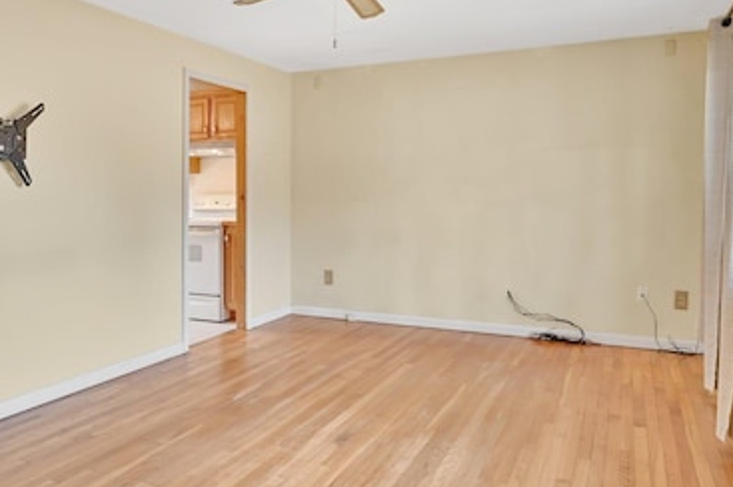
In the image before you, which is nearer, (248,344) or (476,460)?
(476,460)

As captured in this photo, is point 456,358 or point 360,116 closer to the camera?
point 456,358

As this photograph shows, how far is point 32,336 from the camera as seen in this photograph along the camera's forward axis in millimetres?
3080

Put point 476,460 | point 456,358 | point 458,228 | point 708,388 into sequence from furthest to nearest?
point 458,228 → point 456,358 → point 708,388 → point 476,460

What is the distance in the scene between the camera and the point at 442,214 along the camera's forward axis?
5325 millimetres

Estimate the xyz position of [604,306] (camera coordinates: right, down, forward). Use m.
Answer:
(1.72, 0.46, 4.97)

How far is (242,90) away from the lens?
4964 millimetres

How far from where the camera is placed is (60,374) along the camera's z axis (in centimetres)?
327

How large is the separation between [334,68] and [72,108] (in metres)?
2.77

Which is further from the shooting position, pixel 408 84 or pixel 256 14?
pixel 408 84

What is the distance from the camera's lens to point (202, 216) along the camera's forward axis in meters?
6.35

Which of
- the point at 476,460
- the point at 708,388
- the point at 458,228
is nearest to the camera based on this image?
the point at 476,460

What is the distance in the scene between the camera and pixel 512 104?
508cm

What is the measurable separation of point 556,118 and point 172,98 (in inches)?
114

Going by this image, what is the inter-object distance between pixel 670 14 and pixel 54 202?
3.93m

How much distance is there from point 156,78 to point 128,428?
2295 mm

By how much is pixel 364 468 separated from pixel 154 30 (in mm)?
3022

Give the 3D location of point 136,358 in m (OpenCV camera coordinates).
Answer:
(-1.50, 0.75, 3.86)

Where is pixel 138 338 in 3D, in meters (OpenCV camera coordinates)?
(-1.50, 0.62, 3.88)

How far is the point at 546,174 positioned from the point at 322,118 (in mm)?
1963

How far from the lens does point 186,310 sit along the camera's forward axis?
4.33m

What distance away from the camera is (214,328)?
515 centimetres

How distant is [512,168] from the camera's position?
513 cm
